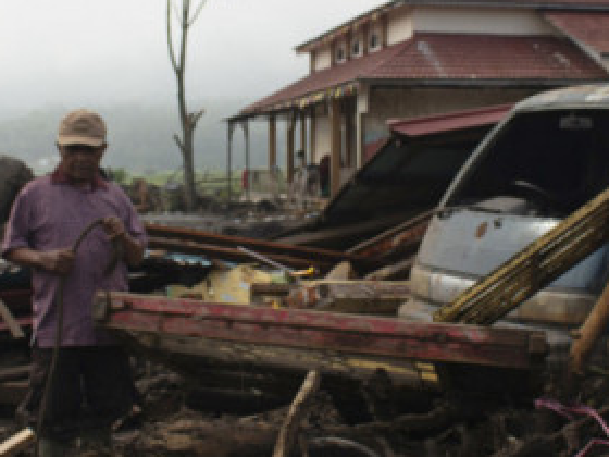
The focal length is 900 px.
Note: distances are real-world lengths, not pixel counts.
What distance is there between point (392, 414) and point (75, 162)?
1913 millimetres

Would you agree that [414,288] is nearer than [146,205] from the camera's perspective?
Yes

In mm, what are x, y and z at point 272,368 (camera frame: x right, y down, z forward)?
(-140, 626, 4056)

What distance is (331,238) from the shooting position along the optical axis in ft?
30.3

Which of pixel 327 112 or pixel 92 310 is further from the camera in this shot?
pixel 327 112

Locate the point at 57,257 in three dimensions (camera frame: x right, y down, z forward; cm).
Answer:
(-113, 13, 413)

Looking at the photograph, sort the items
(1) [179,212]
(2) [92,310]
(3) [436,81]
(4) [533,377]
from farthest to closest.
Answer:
(1) [179,212] → (3) [436,81] → (2) [92,310] → (4) [533,377]

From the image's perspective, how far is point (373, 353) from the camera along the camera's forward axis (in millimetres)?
3688

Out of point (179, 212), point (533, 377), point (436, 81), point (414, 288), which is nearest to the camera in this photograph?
point (533, 377)

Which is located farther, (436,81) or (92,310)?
(436,81)

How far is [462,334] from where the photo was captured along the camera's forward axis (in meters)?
3.51

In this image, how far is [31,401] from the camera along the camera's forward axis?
4707 mm

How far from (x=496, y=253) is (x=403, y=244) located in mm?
3609

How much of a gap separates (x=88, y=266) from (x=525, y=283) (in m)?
2.05

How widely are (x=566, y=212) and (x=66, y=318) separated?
9.33ft

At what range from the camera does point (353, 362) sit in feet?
12.7

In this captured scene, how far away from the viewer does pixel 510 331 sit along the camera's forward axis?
3.47 metres

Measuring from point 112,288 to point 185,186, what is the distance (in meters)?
27.4

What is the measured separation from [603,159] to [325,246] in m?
3.90

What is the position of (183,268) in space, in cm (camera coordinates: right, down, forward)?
(-107, 35, 803)

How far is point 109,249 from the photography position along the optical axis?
14.5ft

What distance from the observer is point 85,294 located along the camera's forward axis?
4.32m

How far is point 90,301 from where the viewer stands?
432 centimetres
